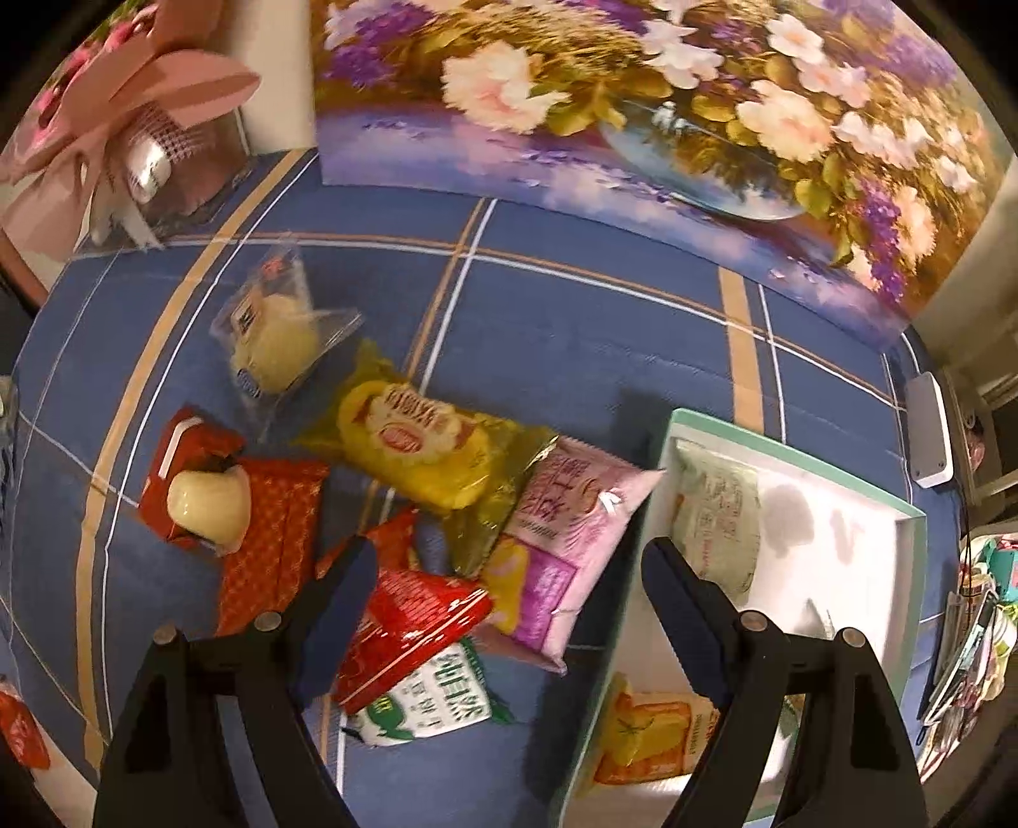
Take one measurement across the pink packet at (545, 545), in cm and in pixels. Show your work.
Real span: about 4.5 cm
Edge pixels: (505, 526), (600, 573)
Apparent span = sqrt((600 - 505)^2 + (573 - 526)^2) = 106 px
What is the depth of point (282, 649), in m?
0.061
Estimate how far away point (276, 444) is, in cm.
19.3
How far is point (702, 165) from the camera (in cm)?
20.4
